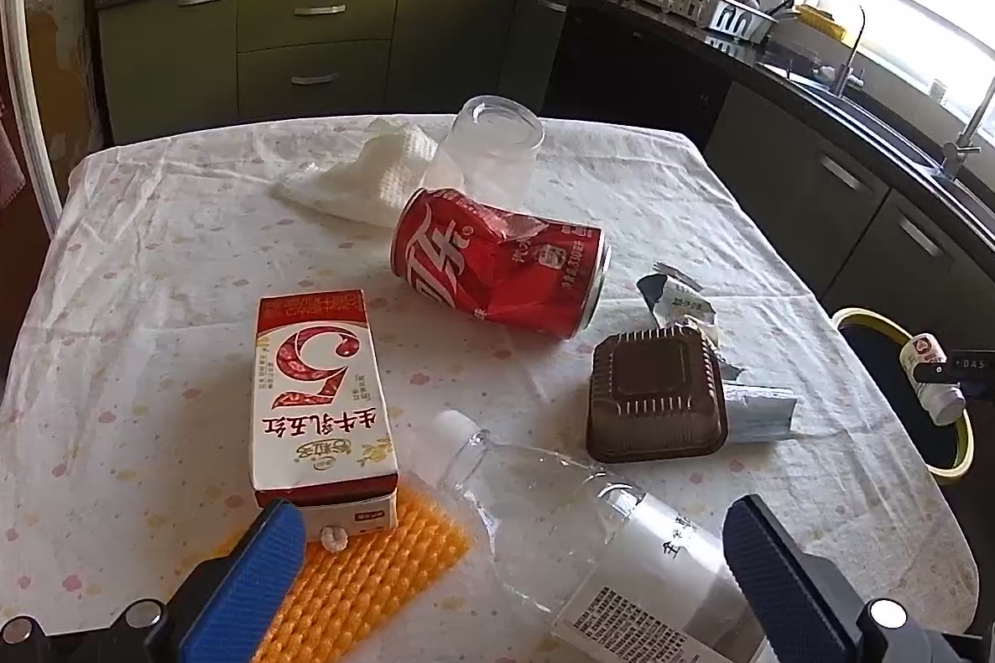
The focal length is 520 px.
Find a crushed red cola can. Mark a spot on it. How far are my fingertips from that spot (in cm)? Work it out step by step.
Where the fingertips would meet: pixel (507, 499), depth ≈ 13.1 cm
Crushed red cola can: pixel (519, 270), depth ≈ 25.8 cm
Ahead = object depth - fingertip depth = 25.8 - 13.1 = 12.7 cm
Right of the fingertips ≈ 0.6 cm
Down from the fingertips ≈ -8.2 cm
Total distance = √(ahead² + right² + down²) = √(12.7² + 0.6² + (-8.2)²) = 15.1 cm
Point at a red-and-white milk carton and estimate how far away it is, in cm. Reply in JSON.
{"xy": [324, 456], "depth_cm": 16.7}
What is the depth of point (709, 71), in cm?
90.4
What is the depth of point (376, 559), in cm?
17.8
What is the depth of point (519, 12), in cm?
135.1
